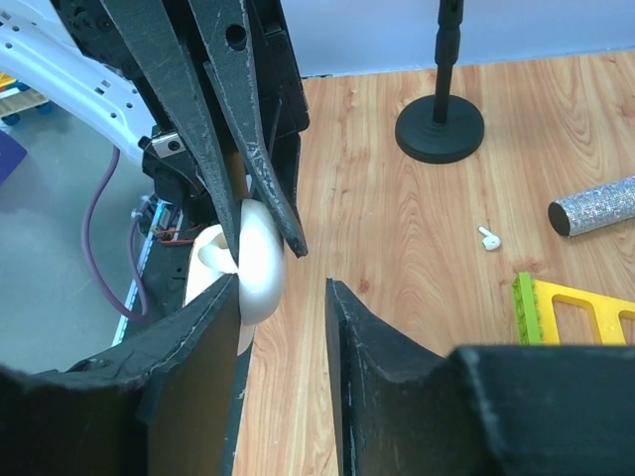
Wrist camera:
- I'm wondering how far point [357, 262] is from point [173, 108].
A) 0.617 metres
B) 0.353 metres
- B
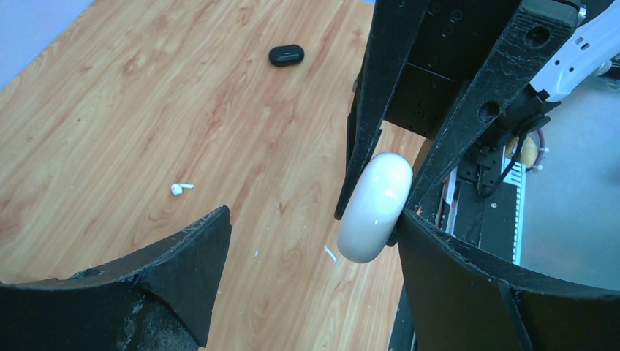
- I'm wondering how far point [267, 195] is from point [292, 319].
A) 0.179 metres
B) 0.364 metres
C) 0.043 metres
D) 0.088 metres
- A
